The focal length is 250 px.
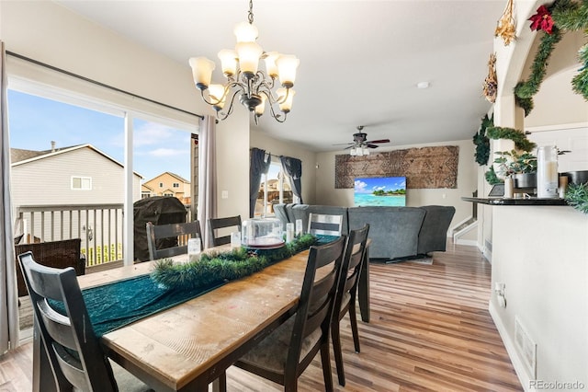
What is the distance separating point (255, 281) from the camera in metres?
1.29

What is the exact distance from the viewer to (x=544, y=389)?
130cm

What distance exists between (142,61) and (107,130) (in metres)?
0.79

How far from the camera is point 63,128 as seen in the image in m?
2.28

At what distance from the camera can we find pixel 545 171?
1.16 metres

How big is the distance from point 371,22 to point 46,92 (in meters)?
2.73

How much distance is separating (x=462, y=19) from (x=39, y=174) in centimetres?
384

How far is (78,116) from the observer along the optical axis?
2336 millimetres

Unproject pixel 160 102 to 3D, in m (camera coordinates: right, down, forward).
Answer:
(-1.46, -1.02, 2.76)

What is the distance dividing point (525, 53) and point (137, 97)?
10.7ft

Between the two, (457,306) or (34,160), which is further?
(457,306)

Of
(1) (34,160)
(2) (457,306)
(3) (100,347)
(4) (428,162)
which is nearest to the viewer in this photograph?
(3) (100,347)

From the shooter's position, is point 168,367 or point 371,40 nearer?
point 168,367

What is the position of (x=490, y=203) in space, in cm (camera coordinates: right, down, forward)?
(102, 4, 131)

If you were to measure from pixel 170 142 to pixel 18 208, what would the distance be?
4.93 ft

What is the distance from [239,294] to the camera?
112cm

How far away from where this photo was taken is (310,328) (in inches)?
46.1

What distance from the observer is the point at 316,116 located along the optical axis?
15.4 ft

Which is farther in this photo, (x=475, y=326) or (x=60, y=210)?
(x=60, y=210)

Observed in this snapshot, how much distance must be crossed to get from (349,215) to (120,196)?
127 inches

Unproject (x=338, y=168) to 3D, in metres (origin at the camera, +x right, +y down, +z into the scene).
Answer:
(1.44, -0.88, 8.16)

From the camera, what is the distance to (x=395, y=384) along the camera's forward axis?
156 centimetres

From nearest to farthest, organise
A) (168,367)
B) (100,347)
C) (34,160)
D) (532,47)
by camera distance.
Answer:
(168,367) → (100,347) → (532,47) → (34,160)
